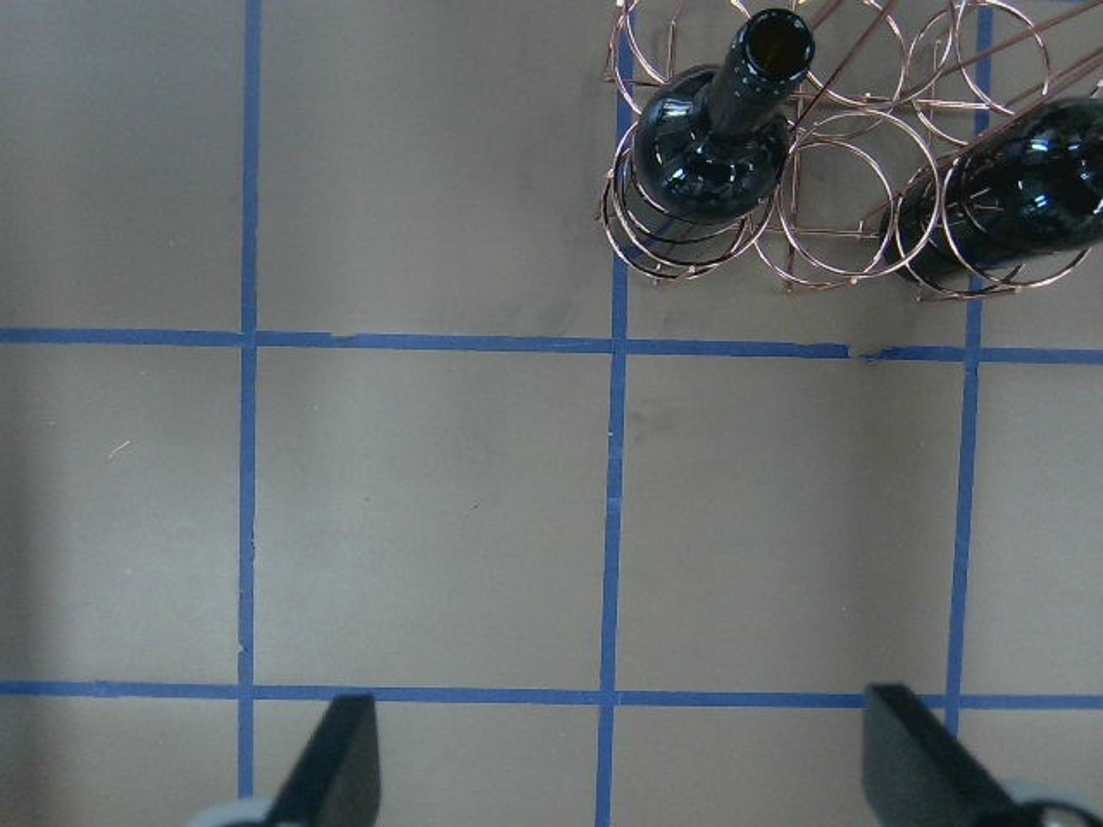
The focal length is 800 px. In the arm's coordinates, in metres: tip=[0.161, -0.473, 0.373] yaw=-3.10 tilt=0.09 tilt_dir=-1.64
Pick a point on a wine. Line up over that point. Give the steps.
Wine: at (710, 142)
Going straight down, the gripper lands at: (570, 498)
Gap right in the image ~ 0.059 m
Gap up in the image ~ 0.174 m
Image right, in the arm's axes = (cos(yaw), sin(yaw)) = (cos(-3.10), sin(-3.10)) = (-0.999, -0.042)
Image up, in the arm's axes = (-sin(yaw), cos(yaw)) = (0.042, -0.999)
Move = gap right * image right + gap up * image up = 0.059 * (-0.999, -0.042) + 0.174 * (0.042, -0.999) = (-0.052, -0.176) m
Target = tip + move = (0.161, -0.473) + (-0.052, -0.176) = (0.109, -0.649) m
Length of the move = sqrt((-0.052)**2 + (-0.176)**2) = 0.184 m
Lined up already (within 0.02 m)? 0.184 >= 0.02, so no
